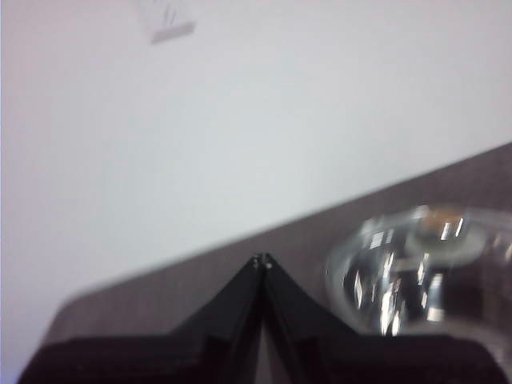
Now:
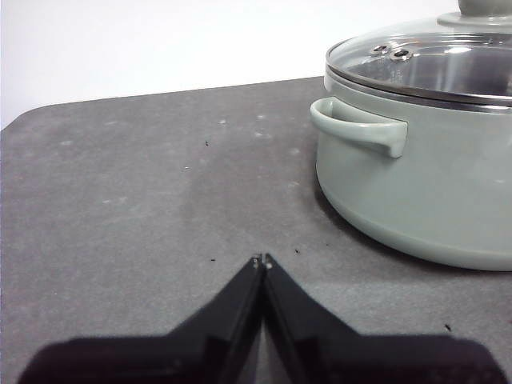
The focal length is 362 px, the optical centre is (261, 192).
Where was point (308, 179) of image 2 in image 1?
hidden
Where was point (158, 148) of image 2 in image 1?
hidden
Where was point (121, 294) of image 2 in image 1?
out of view
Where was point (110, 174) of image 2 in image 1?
out of view
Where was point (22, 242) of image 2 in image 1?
out of view
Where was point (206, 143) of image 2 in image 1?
hidden
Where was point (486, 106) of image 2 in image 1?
hidden
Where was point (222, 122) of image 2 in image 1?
hidden
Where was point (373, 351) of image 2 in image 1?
on the gripper
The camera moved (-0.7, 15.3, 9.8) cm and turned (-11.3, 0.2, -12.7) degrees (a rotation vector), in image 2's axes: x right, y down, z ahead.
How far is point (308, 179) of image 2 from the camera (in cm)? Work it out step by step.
Same point in image 1: hidden, so can't triangulate
Estimated depth: about 41.2 cm
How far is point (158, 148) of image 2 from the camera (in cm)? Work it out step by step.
Same point in image 1: hidden, so can't triangulate
Estimated depth: about 50.9 cm
